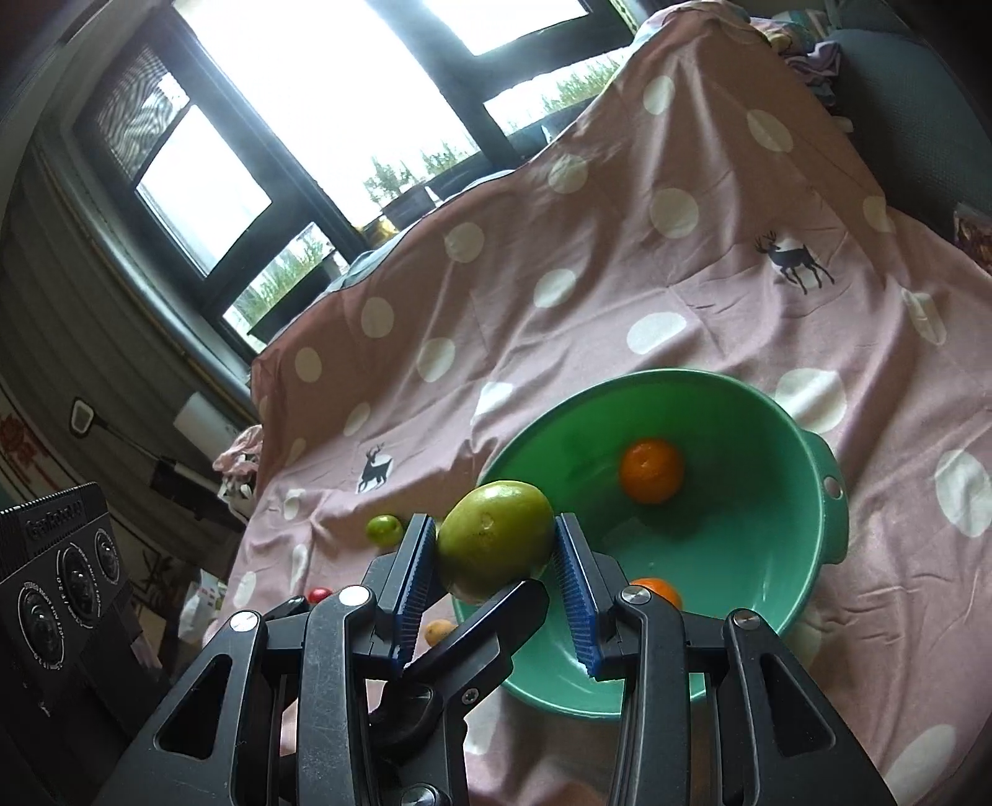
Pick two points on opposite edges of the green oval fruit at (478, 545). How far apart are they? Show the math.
Real span: about 3.8 cm
Opposite edges: (438, 565), (552, 509)
Span in pixels = sqrt((552 - 438)^2 + (565 - 509)^2) = 127 px
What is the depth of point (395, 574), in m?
0.088
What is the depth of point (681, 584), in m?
0.202
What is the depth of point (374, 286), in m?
0.614
